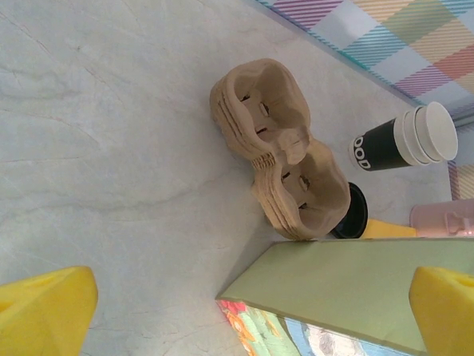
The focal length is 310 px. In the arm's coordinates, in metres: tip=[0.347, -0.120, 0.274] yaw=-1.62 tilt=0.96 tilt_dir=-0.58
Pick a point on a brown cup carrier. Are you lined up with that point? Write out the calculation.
Brown cup carrier: pixel (259, 108)
Spot straight below the gripper: (92, 277)
Error right in the picture ≈ 0.157 m
Error up in the picture ≈ 0.201 m
Picture right, in the arm's axes = (cos(yaw), sin(yaw)) = (cos(-1.62), sin(-1.62)) = (-0.049, -0.999)
Picture up, in the arm's axes = (-sin(yaw), cos(yaw)) = (0.999, -0.049)
Move = error right × picture right + error up × picture up = 0.157 × (-0.049, -0.999) + 0.201 × (0.999, -0.049) = (0.193, -0.167) m
Goal = tip + move = (0.347, -0.120) + (0.193, -0.167) = (0.540, -0.287) m
Length of the move = √(0.193² + (-0.167)²) = 0.255 m
Lined up (within 0.02 m)? 0.255 ≥ 0.02, so no
